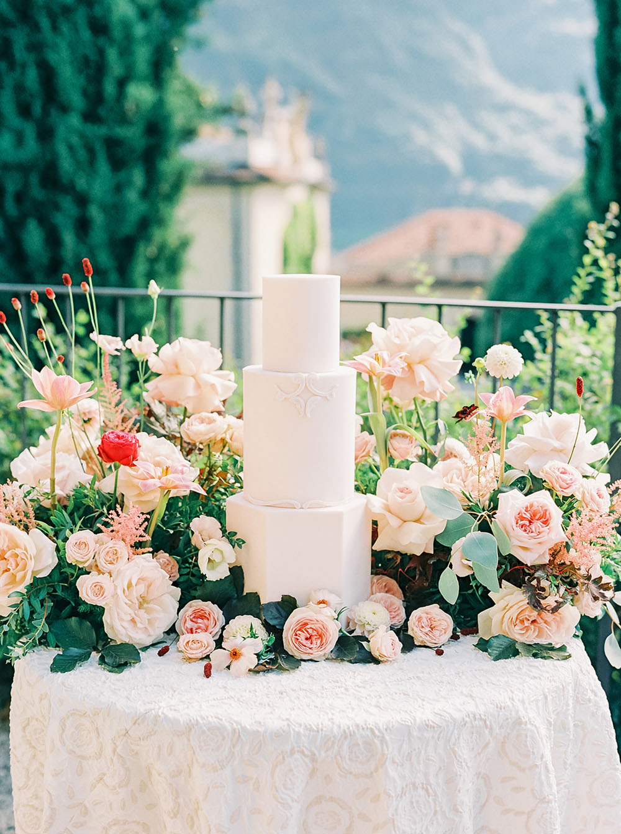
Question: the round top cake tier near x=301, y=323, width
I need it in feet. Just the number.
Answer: 0.3

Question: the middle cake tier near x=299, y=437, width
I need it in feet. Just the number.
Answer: 0.5

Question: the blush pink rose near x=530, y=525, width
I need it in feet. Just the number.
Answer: 0.3

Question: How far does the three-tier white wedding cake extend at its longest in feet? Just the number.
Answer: 1.4

